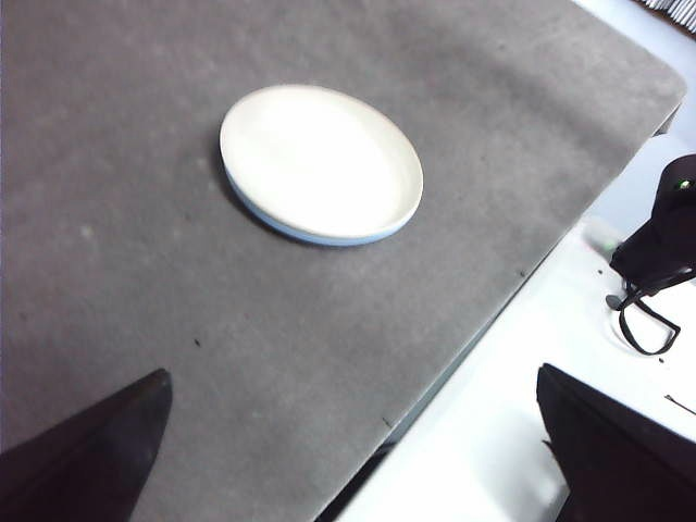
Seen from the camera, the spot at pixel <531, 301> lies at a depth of 49.0 centimeters.
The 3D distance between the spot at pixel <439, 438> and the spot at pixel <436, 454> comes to 1.2 centimeters.
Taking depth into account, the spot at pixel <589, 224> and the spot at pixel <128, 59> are 54.4 centimeters apart.
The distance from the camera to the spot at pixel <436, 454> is 38.4 centimeters.
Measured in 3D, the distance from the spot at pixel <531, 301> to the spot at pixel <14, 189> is 47.6 centimeters.
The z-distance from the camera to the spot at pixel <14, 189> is 41.5 centimeters.
